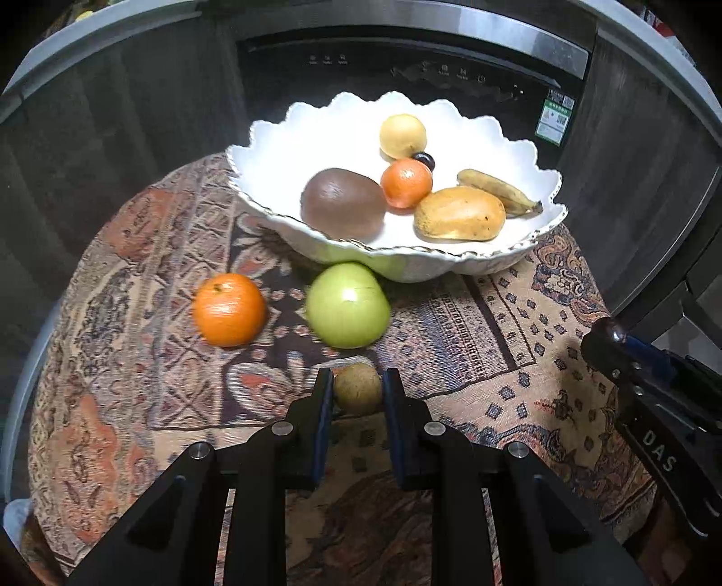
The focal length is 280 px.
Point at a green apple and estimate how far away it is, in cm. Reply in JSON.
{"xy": [347, 306], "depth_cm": 14.1}
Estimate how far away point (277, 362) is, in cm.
16.2
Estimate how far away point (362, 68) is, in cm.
31.9
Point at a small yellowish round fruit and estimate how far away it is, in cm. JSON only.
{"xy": [402, 137], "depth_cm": 24.4}
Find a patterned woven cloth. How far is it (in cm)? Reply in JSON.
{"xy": [131, 387], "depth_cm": 14.5}
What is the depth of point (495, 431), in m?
0.136
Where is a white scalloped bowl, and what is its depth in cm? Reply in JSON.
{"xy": [337, 135], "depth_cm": 27.2}
